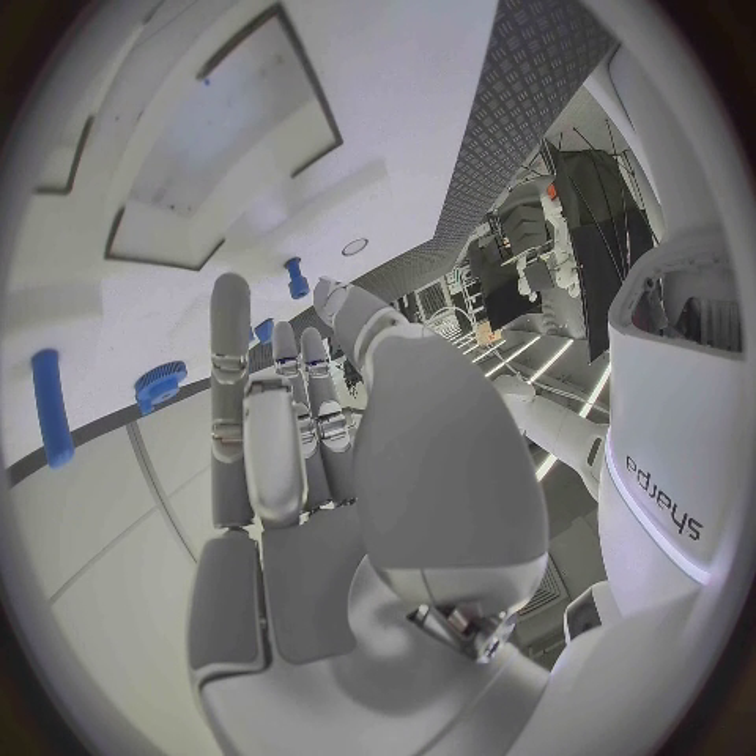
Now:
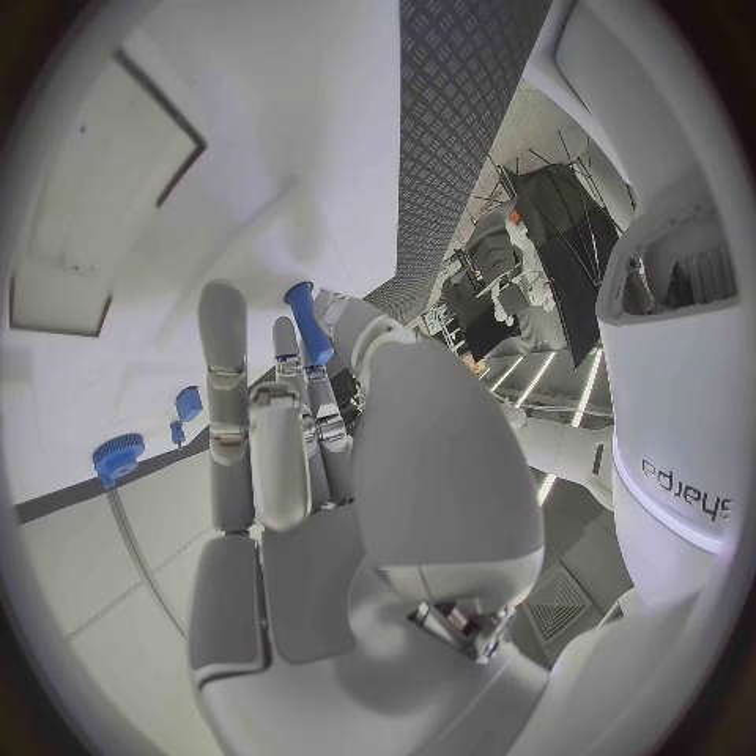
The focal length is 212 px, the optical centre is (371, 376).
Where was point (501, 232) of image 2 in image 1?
[536, 204]
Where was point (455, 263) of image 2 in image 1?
[485, 226]
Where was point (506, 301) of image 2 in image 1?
[531, 276]
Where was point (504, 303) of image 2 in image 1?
[529, 277]
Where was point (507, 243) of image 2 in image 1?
[540, 217]
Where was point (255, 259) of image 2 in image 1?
[331, 216]
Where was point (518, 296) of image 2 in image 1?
[545, 274]
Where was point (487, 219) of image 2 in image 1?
[523, 188]
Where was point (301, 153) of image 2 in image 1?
[388, 141]
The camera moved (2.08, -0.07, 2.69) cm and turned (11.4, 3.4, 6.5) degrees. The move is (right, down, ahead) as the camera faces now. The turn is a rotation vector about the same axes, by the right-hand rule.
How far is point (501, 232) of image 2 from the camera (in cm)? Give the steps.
Same point in image 1: (536, 204)
Lens distortion: too large to triangulate
Estimated depth ≈ 117.3 cm
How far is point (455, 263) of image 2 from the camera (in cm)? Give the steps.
Same point in image 1: (485, 226)
Lens distortion: too large to triangulate
Estimated depth ≈ 184.0 cm
